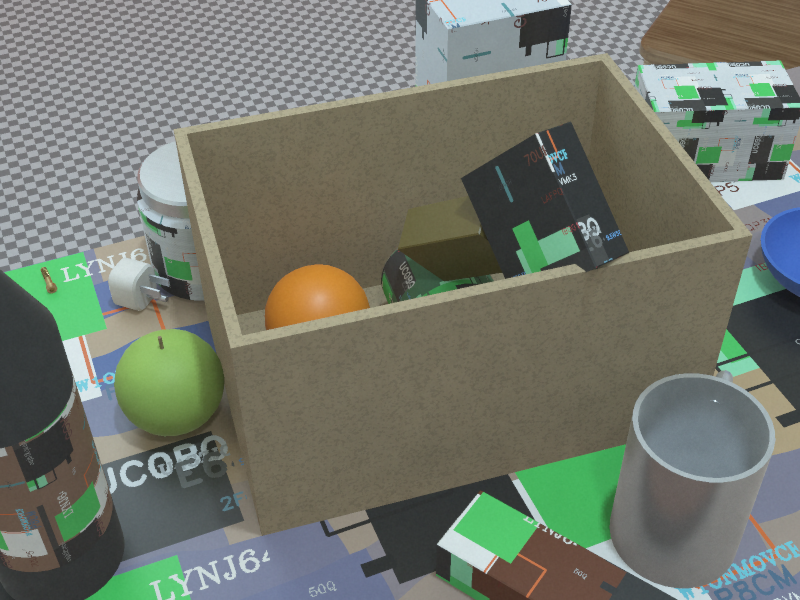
Would the charger at pixel <135, 284> be more than 100 centimetres from the camera in this shot?
=> nope
Need depth of the spot at <340, 142> from the camera. Round it.
=> 75 centimetres
Could you estimate how far the box at pixel <544, 206> is from the camera? Round it.
=> 63 centimetres
the camera and the mug at pixel <675, 505> less than 100 centimetres apart?
=> yep
Find the depth of the spot at <492, 351>. Round it.
=> 64 centimetres
How far is the spot at <377, 524> from where the picture was taken? Round it.
=> 70 centimetres
